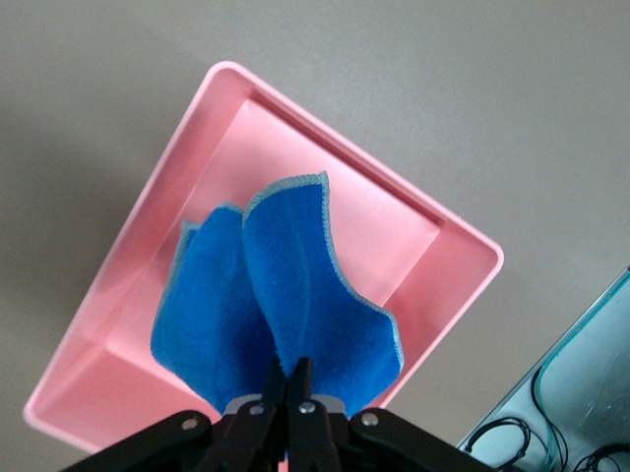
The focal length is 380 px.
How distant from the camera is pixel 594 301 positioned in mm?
396

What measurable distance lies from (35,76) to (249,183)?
0.199m

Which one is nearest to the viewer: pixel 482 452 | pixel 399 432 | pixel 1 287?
pixel 399 432

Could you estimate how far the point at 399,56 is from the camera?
0.326 m

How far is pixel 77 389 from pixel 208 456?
0.326m

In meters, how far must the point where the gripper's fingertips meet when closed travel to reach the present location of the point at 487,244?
0.172

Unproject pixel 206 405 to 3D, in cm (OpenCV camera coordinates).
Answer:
(-12.0, 18.1, 40.8)

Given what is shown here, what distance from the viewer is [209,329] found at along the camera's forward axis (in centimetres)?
15.3

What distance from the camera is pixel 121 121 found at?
332 mm

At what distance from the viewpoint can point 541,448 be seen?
1258 mm

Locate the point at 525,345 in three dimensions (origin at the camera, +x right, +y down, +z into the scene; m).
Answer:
(0.224, 0.117, 0.408)

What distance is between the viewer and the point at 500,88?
33.5 centimetres

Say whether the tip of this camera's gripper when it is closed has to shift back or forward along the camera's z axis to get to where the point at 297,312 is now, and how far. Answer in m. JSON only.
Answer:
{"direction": "back", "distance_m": 0.019}

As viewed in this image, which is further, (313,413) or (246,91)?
(246,91)

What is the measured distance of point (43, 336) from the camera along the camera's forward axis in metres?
0.388

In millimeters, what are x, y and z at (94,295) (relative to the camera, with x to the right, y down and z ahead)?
(-165, 43, 279)

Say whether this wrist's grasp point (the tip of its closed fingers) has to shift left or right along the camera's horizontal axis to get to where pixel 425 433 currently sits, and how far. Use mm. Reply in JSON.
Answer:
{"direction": "right", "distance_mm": 40}

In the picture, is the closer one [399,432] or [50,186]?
[399,432]

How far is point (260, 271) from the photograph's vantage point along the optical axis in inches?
5.66

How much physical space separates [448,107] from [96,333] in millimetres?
383

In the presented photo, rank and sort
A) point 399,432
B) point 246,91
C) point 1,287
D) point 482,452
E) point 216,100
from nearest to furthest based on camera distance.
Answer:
point 399,432 < point 216,100 < point 246,91 < point 1,287 < point 482,452

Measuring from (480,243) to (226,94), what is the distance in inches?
8.48

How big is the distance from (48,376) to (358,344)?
0.271 meters

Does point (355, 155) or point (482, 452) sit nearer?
point (355, 155)

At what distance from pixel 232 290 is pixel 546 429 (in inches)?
57.79

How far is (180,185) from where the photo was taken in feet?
1.054

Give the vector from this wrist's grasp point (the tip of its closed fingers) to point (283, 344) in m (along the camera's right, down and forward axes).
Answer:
(-0.002, -0.020, -0.023)
